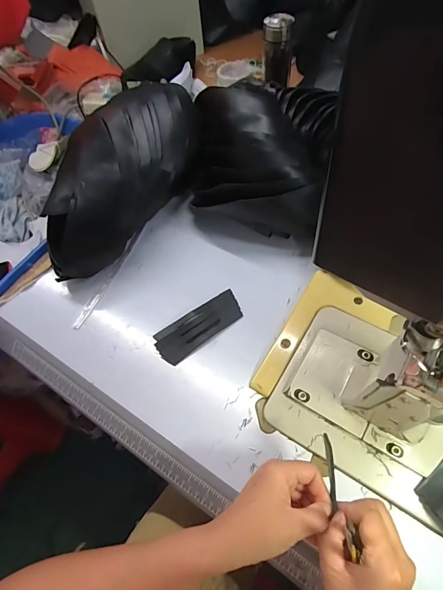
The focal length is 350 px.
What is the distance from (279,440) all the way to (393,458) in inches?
4.89

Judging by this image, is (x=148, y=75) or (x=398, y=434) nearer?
(x=398, y=434)

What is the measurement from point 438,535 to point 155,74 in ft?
3.562

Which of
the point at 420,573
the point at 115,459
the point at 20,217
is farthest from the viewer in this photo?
the point at 115,459

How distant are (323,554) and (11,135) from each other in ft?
3.468

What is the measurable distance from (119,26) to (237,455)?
115.5 centimetres

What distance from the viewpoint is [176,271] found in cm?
56.5

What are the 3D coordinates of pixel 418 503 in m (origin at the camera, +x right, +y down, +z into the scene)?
(0.208, 0.220, 0.371)

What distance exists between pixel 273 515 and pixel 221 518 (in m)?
0.046

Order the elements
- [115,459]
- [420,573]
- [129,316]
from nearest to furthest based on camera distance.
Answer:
1. [420,573]
2. [129,316]
3. [115,459]

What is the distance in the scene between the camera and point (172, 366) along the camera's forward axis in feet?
1.560

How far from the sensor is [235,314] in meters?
0.508

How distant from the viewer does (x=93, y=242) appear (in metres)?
0.528

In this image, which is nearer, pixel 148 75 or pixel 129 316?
pixel 129 316

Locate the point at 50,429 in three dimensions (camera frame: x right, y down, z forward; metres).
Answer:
(-0.546, 0.431, 1.124)

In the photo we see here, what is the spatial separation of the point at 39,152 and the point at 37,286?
0.450 metres

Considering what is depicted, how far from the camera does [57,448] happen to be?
116.6 centimetres

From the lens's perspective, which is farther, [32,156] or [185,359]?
[32,156]

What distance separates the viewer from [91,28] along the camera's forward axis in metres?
1.013

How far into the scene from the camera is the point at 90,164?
1.641ft

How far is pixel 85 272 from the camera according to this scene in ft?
1.791

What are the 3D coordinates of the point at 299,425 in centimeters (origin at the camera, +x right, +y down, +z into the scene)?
(9.4, 15.6, 41.9)

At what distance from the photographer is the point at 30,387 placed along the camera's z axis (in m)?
0.997
